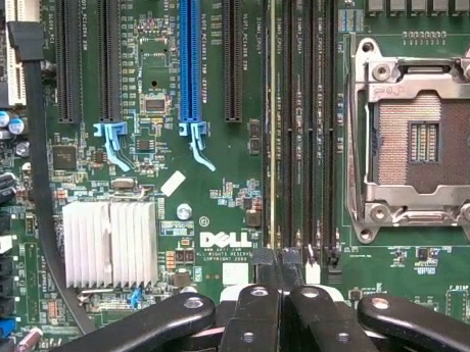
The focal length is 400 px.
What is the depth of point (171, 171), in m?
0.21
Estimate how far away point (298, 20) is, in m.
0.20
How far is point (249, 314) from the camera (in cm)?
9.6
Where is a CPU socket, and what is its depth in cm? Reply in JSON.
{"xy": [422, 119], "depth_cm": 20.2}
